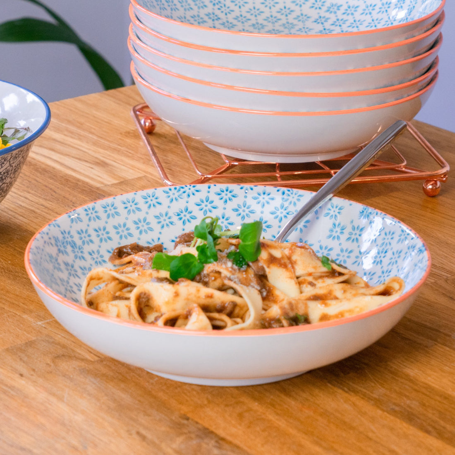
> Give the depth of the point at column 255, row 254 relative to the camera.
Around 47.9 cm.
> Give the depth of the copper wire stand relative to the camera.
Around 72.2 cm.
> Give the depth of the pappardelle pasta relative to the camera.
Around 47.1 cm.
> Give the depth of the point at column 285, row 319 relative to the camera.
Around 45.4 cm.
